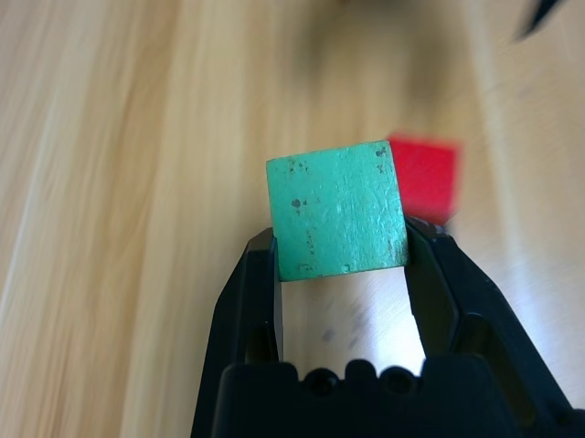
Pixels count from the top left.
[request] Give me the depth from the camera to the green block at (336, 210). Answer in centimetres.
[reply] 11.8
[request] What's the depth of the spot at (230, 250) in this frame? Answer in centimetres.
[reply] 23.5
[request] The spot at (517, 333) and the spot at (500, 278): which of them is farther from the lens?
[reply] spot at (500, 278)
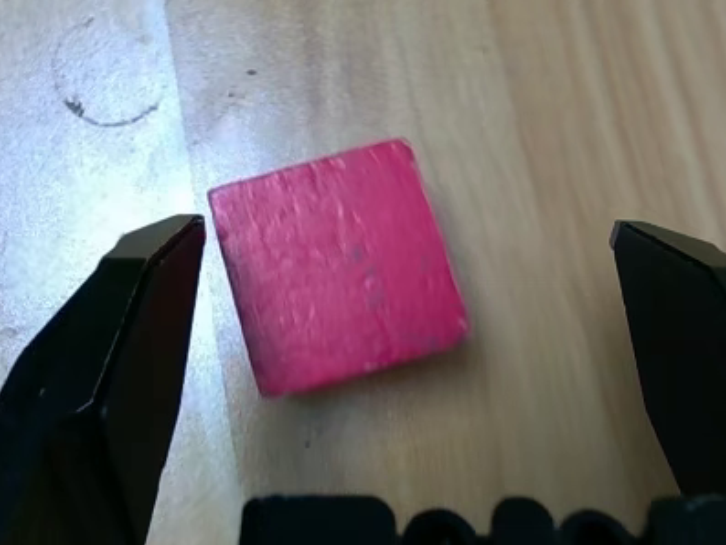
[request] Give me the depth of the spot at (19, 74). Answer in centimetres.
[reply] 17.8
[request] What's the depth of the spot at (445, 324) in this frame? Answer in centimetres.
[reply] 14.0
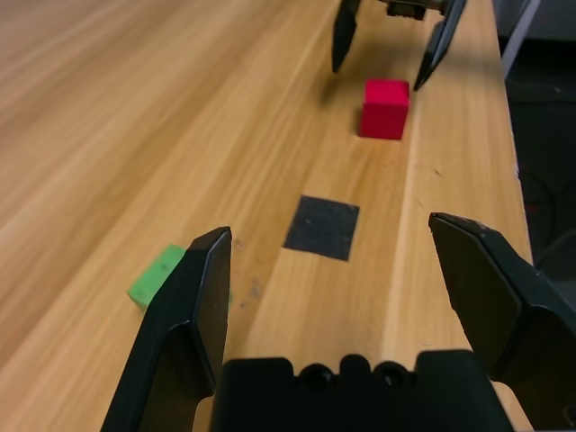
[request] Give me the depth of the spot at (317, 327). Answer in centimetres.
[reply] 22.6
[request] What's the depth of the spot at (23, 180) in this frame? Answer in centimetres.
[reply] 32.2
